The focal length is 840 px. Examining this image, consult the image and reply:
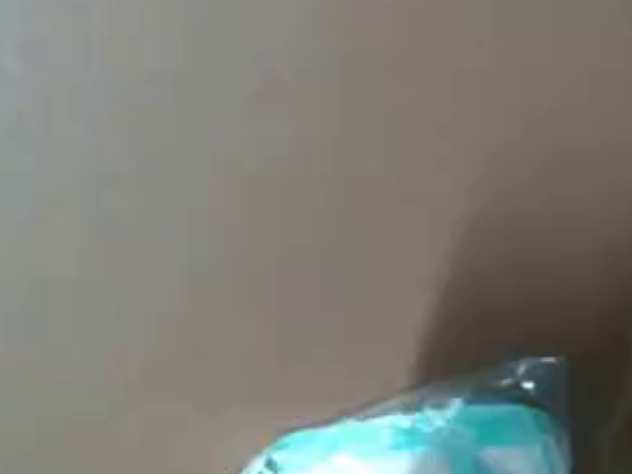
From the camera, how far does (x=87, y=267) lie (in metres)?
0.132

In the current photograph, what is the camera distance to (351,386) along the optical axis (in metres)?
0.138

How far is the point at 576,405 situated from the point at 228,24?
3.17 inches

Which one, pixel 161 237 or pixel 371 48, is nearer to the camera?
pixel 371 48

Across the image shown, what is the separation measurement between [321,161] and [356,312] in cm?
2.7

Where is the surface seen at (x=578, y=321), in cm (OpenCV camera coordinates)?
(4.0, 1.3, 12.2)

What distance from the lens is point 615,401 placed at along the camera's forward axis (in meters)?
0.131

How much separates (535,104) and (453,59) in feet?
0.038

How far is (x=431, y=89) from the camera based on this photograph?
104 millimetres

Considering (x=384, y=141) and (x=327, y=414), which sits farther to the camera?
(x=327, y=414)

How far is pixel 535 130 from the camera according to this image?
104mm

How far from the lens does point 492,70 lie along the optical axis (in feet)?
0.330

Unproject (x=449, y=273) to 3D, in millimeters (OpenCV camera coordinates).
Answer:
(19, 5, 120)

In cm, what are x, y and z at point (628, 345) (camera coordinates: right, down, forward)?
(4.8, 1.7, 12.3)

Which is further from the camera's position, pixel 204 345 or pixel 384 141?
pixel 204 345

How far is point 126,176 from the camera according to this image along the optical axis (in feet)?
0.396

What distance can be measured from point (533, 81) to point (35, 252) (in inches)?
3.08

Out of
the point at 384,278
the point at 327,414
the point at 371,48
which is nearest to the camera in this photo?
the point at 371,48

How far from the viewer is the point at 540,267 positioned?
11.7 centimetres

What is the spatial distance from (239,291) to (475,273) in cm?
3.6

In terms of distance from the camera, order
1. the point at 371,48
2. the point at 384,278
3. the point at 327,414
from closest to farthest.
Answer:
the point at 371,48 → the point at 384,278 → the point at 327,414

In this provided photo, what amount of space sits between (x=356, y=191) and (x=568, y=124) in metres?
0.030

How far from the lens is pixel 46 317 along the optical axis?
0.140 m
